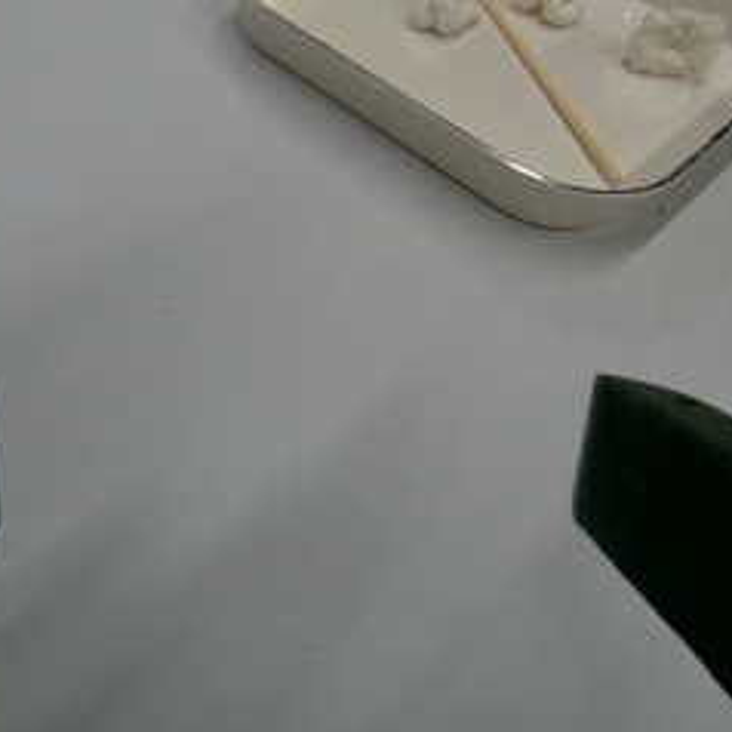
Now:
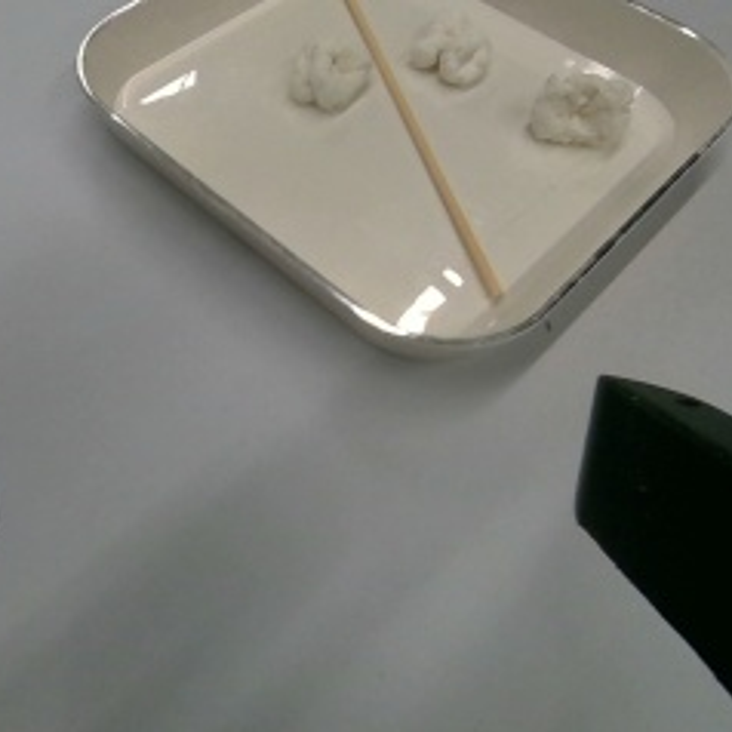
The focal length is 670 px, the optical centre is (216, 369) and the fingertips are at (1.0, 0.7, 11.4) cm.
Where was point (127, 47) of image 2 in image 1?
out of view
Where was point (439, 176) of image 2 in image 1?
[552, 88]
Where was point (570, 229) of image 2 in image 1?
[670, 138]
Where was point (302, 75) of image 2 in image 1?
[425, 1]
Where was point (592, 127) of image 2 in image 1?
[685, 58]
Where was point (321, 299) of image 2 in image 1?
[459, 172]
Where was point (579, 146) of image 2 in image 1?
[671, 76]
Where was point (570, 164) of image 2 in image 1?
[663, 91]
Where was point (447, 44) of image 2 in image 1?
out of view
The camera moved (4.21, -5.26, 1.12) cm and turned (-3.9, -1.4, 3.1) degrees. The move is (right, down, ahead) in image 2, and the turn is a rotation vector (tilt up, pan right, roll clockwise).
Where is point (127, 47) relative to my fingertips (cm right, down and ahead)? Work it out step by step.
Match in image 1: out of view, so can't triangulate
Estimated depth: about 20.4 cm
Right of the camera = (x - centre x) * depth / focal length = (127 - 216) * 20.4 / 670 = -2.7 cm
Down from the camera = (y - centre y) * depth / focal length = (47 - 369) * 20.4 / 670 = -9.8 cm
Offset = (right, down, depth) - fingertips = (-2.7, -9.8, 20.4) - (1.0, 0.7, 11.4) = (-3.7, -10.5, 9.0) cm
If I closed now, would that point be between the fingertips? no
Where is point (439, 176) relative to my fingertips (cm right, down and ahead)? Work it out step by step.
Match in image 1: (552, 88)
Lens distortion: small
Corrected for the turn = (552, 88) rotated by (3.9, 1.4, -3.1) degrees = (567, 9)
Parallax in y = 9 - 176 = -167 px
Pixels from centre = 9 - 369 = -360 px
Depth = (focal length * move down - pixels from centre * move ahead) / parallax = (670 * (-5.26) - (-360) * 1.12) / (-167) = (-3524.2 - (-403.2)) / (-167) = -3121 / (-167) = 18.7 cm
Right of the camera = (x - centre x) * depth / focal length = (439 - 216) * 18.7 / 670 = 6.2 cm
Down from the camera = (y - centre y) * depth / focal length = (176 - 369) * 18.7 / 670 = -5.4 cm
Offset = (right, down, depth) - fingertips = (6.2, -5.4, 18.7) - (1.0, 0.7, 11.4) = (5.2, -6.1, 7.3) cm
If I closed now, would that point be between the fingertips? no
